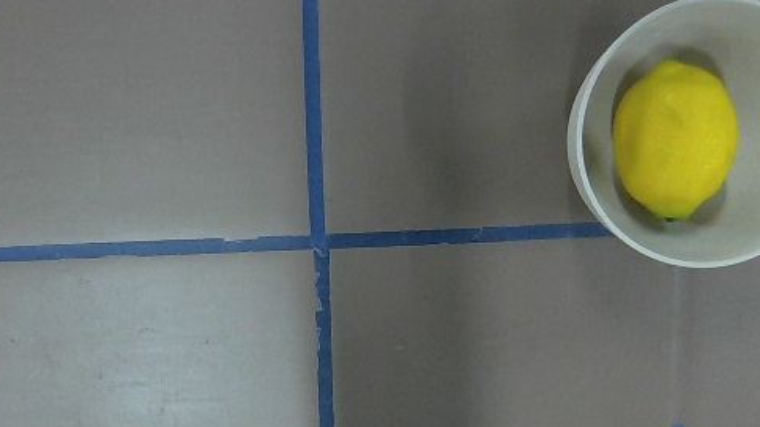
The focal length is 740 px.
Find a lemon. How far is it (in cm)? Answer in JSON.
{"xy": [677, 118], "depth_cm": 42.6}
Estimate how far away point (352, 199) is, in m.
0.480
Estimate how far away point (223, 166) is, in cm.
47.7
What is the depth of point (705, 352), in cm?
49.9
